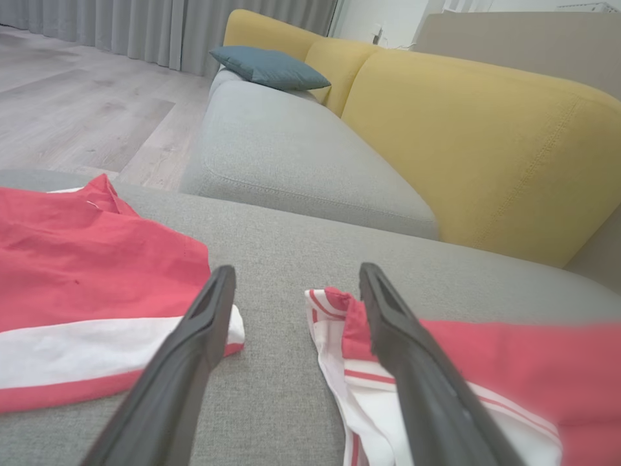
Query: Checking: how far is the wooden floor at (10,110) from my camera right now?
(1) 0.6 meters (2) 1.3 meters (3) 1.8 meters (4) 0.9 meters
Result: (2)
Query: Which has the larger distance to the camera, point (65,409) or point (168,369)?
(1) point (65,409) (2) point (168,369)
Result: (1)
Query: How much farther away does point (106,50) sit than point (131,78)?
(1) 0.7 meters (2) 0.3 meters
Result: (1)
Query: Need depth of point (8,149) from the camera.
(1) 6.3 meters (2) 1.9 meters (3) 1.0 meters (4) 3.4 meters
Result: (3)
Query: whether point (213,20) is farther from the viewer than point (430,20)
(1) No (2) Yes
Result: (2)
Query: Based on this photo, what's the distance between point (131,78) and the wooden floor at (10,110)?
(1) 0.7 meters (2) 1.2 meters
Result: (2)
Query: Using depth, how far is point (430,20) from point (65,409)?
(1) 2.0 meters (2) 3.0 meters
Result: (1)
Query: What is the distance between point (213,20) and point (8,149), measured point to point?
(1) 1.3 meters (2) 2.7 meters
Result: (2)
